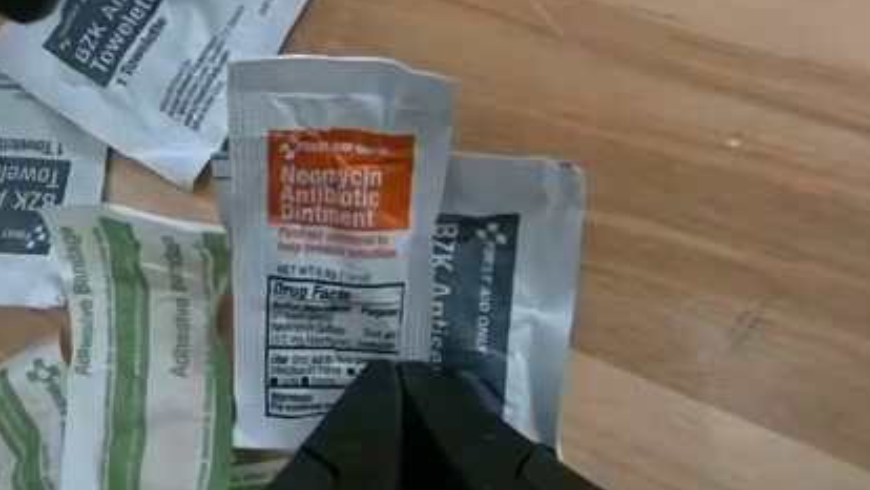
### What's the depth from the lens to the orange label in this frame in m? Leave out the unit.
0.100

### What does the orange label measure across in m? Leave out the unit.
0.015

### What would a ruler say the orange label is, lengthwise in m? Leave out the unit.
0.021

